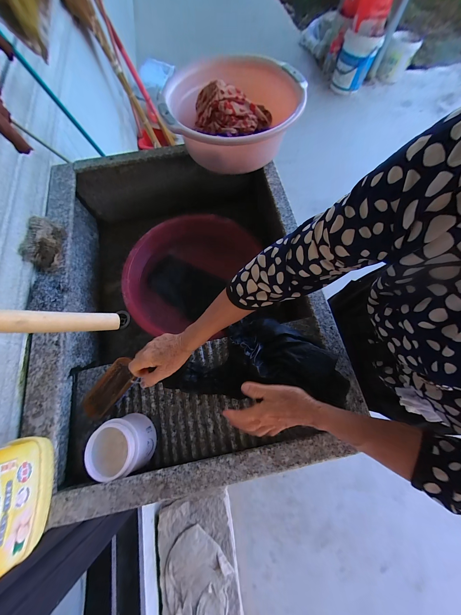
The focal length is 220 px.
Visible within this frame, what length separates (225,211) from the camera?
0.808 metres

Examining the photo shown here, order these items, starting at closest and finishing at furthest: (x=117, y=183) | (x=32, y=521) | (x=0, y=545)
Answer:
1. (x=0, y=545)
2. (x=32, y=521)
3. (x=117, y=183)

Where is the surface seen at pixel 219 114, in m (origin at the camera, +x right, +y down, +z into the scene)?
(-0.025, -0.438, 0.495)

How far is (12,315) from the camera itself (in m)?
0.202

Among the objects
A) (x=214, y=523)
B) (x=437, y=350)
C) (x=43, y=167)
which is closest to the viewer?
(x=437, y=350)

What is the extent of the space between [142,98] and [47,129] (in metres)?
1.208

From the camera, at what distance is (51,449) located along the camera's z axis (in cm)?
35.1

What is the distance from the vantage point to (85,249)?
0.647 meters

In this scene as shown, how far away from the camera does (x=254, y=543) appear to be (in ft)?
2.884

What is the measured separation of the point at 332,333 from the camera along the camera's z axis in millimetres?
417

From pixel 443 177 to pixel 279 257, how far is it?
0.544ft

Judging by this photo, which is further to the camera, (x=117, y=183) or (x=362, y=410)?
(x=117, y=183)

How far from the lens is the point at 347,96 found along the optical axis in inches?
78.82

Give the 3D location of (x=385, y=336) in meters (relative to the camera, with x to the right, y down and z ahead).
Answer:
(0.198, 0.037, 0.278)

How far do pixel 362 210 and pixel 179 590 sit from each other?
1.236 metres

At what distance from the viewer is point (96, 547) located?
491 millimetres

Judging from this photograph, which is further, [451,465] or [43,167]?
[43,167]

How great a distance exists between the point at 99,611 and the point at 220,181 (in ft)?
4.440

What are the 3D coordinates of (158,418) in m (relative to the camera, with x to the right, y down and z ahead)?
(-0.149, 0.230, 0.450)

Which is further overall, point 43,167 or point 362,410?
point 43,167

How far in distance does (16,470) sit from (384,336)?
508 mm

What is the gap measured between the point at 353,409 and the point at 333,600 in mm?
1113

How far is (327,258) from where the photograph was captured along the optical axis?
241 mm
